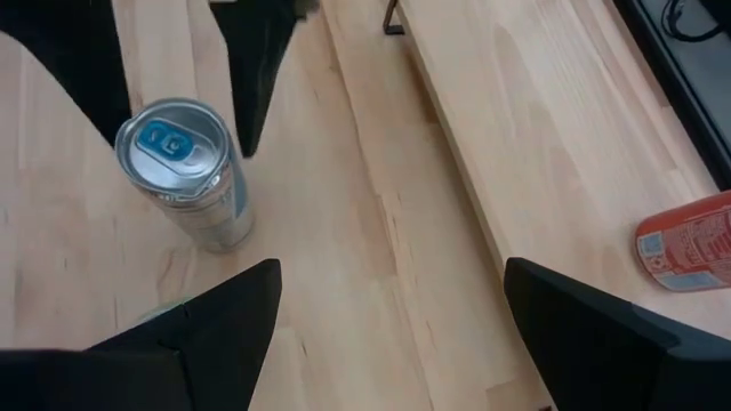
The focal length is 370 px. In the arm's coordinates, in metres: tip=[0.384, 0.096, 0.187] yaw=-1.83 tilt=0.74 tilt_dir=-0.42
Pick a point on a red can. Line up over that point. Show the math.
Red can: pixel (683, 235)
Spot straight below the gripper: (340, 320)
Offset right in the picture: about 0.240 m
Offset up in the picture: about 0.056 m
Picture right, in the arm's axes = (cos(yaw), sin(yaw)) = (cos(-1.83), sin(-1.83)) = (-0.256, -0.967)
Picture up, in the arm's axes = (-sin(yaw), cos(yaw)) = (0.967, -0.256)
Move = offset right * picture right + offset up * picture up = 0.240 * (-0.256, -0.967) + 0.056 * (0.967, -0.256) = (-0.007, -0.246) m
New position = tip + move = (0.384, 0.096) + (-0.007, -0.246) = (0.377, -0.150) m
Distance to move = sqrt((-0.007)^2 + (-0.246)^2) = 0.246 m
Lined up already (within 0.02 m)? 0.246 >= 0.02, so no
